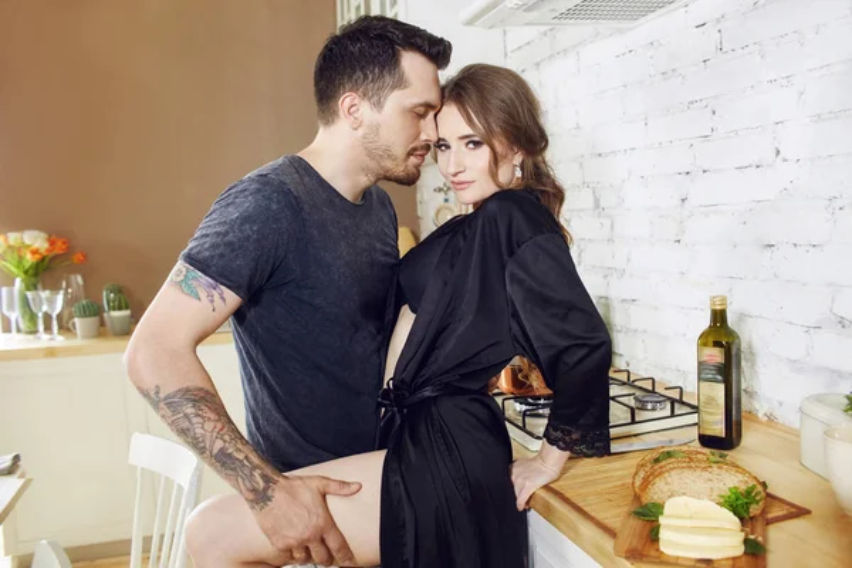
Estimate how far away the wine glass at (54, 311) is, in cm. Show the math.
Edges: (52, 290), (52, 339)
True span ≈ 22.0 cm
Span in pixels = 339 - 290 = 49 px
Focal length ≈ 720 px
Depth = focal length * true span / span in pixels = 720 * 22.0 / 49 = 323.3 cm
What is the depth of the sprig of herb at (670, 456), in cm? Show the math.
Edges: (652, 461), (684, 453)
True span ≈ 5.5 cm
Span in pixels = sqrt((684 - 652)^2 + (461 - 453)^2) = 33 px
Depth = focal length * true span / span in pixels = 720 * 5.5 / 33 = 120.0 cm
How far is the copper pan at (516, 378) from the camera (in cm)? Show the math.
Edges: (489, 387), (551, 391)
True span ≈ 15.6 cm
Span in pixels = sqrt((551 - 489)^2 + (391 - 387)^2) = 62 px
Depth = focal length * true span / span in pixels = 720 * 15.6 / 62 = 181.2 cm
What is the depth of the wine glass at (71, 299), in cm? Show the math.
Edges: (74, 273), (71, 331)
True span ≈ 27.4 cm
Span in pixels = sqrt((74 - 71)^2 + (331 - 273)^2) = 58 px
Depth = focal length * true span / span in pixels = 720 * 27.4 / 58 = 340.1 cm
